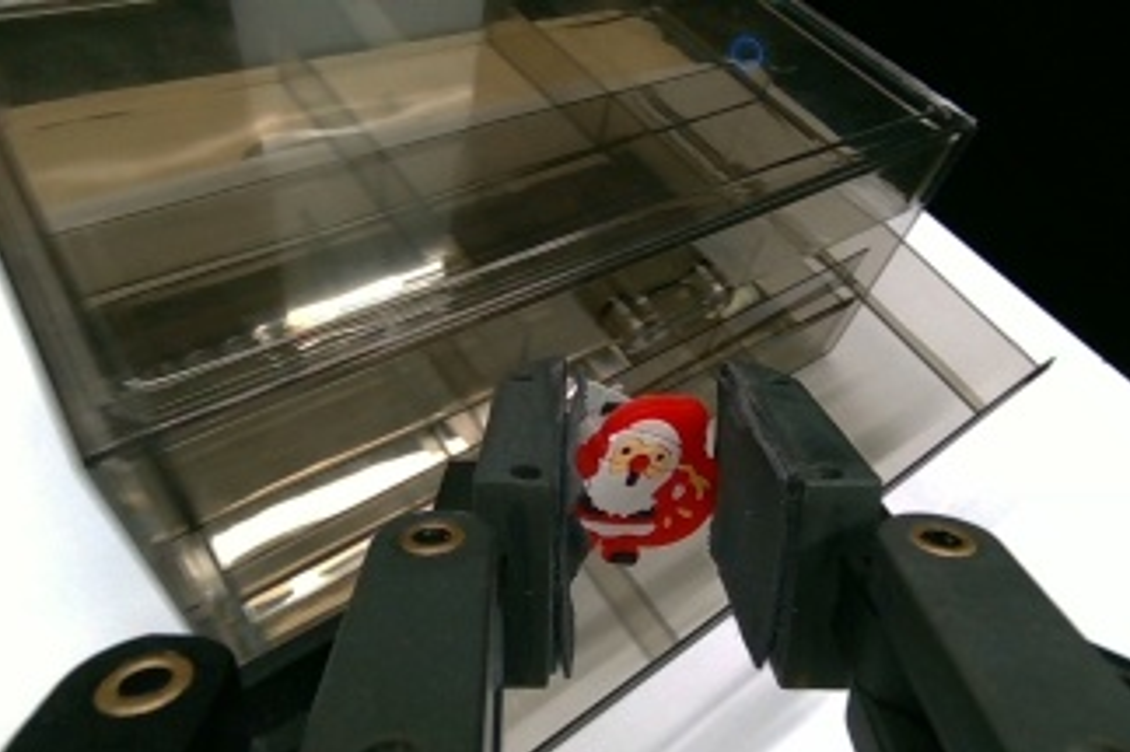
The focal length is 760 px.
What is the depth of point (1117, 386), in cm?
32.6
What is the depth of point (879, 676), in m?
0.07
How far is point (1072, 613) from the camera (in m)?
0.25
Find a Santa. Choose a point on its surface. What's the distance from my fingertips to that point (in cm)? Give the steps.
Where the fingertips would meet: at (660, 463), depth ≈ 11.2 cm
Santa: at (645, 459), depth ≈ 10.3 cm
Ahead = object depth - fingertip depth = 10.3 - 11.2 = -0.9 cm
Right of the fingertips ≈ -0.3 cm
Down from the fingertips ≈ -0.1 cm
Straight-line distance = √(ahead² + right² + down²) = √((-0.9)² + (-0.3)² + (-0.1)²) = 1.0 cm
